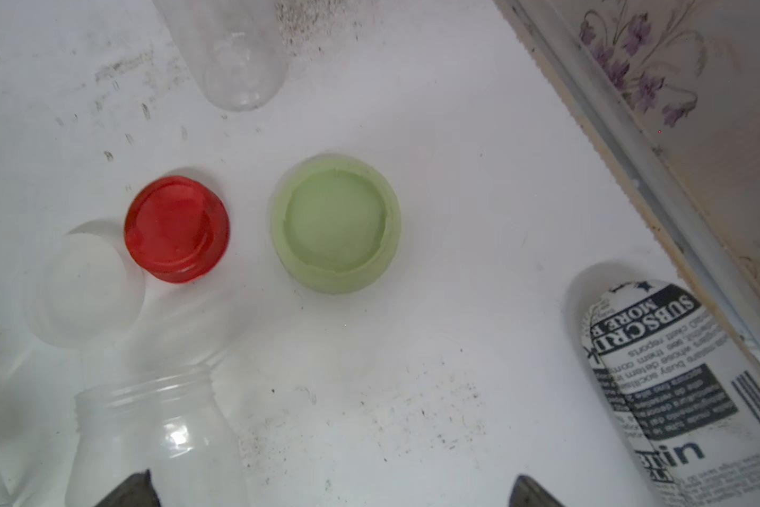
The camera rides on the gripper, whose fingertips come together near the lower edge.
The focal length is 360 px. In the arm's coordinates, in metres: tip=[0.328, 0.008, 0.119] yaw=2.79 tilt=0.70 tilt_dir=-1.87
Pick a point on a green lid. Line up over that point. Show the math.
Green lid: pixel (337, 220)
Where the gripper would land: (338, 436)
Offset right in the image ≈ -0.001 m
Offset up in the image ≈ 0.121 m
Image right, in the arm's axes = (cos(yaw), sin(yaw)) = (cos(2.79), sin(2.79)) = (-0.939, 0.344)
Image up, in the arm's axes = (-sin(yaw), cos(yaw)) = (-0.344, -0.939)
Move = offset right × image right + offset up × image up = -0.001 × (-0.939, 0.344) + 0.121 × (-0.344, -0.939) = (-0.041, -0.114) m
Target = tip + move = (0.328, 0.008) + (-0.041, -0.114) = (0.287, -0.106) m
Length of the move = √((-0.041)² + (-0.114)²) = 0.121 m
Lined up already (within 0.02 m)? 0.121 ≥ 0.02, so no
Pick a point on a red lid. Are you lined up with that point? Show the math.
Red lid: pixel (177, 220)
Where the gripper would land: (338, 436)
Offset right in the image ≈ -0.099 m
Offset up in the image ≈ 0.119 m
Image right, in the arm's axes = (cos(yaw), sin(yaw)) = (cos(2.79), sin(2.79)) = (-0.939, 0.344)
Image up, in the arm's axes = (-sin(yaw), cos(yaw)) = (-0.344, -0.939)
Move = offset right × image right + offset up × image up = -0.099 × (-0.939, 0.344) + 0.119 × (-0.344, -0.939) = (0.052, -0.146) m
Target = tip + move = (0.328, 0.008) + (0.052, -0.146) = (0.380, -0.138) m
Length of the move = √(0.052² + (-0.146)²) = 0.155 m
Lined up (within 0.02 m)? 0.155 ≥ 0.02, so no
